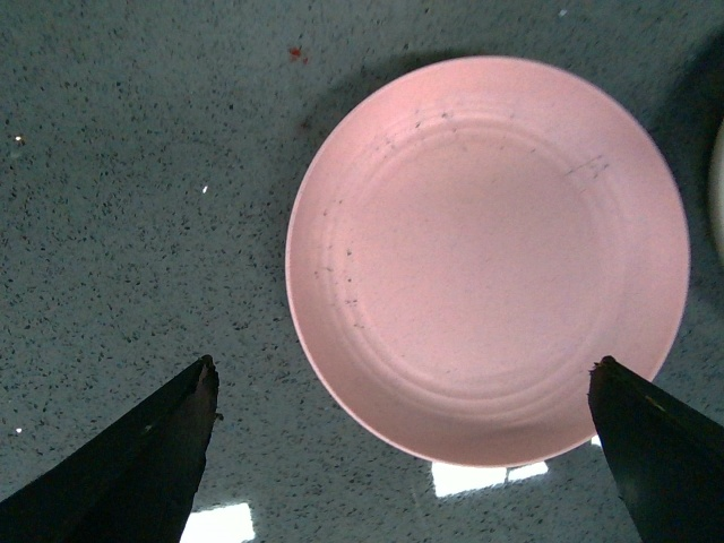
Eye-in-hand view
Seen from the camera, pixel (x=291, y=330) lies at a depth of 269 millimeters.
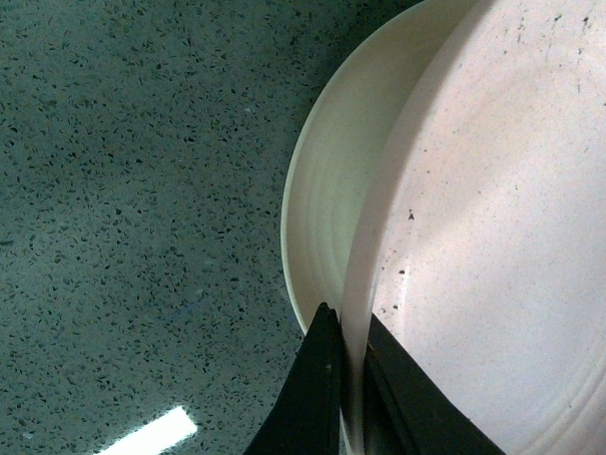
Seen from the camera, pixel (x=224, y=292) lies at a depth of 203 millimeters.
